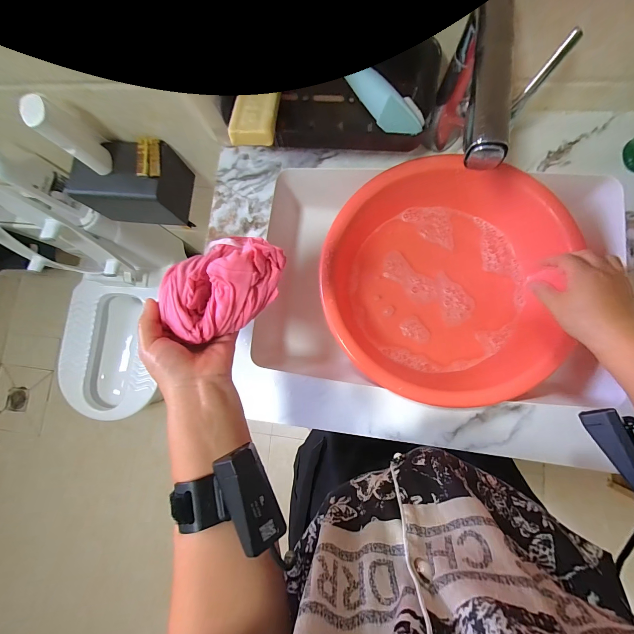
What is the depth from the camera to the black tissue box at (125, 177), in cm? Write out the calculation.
Opposite edges: (69, 175), (194, 185)
True size across the view ≈ 26.8 cm
Size in pixels = √((194 − 69)² + (185 − 175)²) = 125 px
Focal length ≈ 300 px
Depth = focal length × true size / size in pixels = 300 × 26.8 / 125 = 64.3 cm
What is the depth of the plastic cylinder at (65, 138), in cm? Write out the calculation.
Opposite edges: (19, 99), (112, 164)
True size across the view ≈ 19.7 cm
Size in pixels = √((112 − 19)² + (164 − 99)²) = 113 px
Depth = focal length × true size / size in pixels = 300 × 19.7 / 113 = 52.3 cm
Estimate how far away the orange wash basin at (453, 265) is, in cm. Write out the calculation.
Opposite edges: (323, 246), (585, 246)
True size across the view ≈ 41.1 cm
Size in pixels = 585 − 323 = 262 px
Depth = focal length × true size / size in pixels = 300 × 41.1 / 262 = 47.1 cm
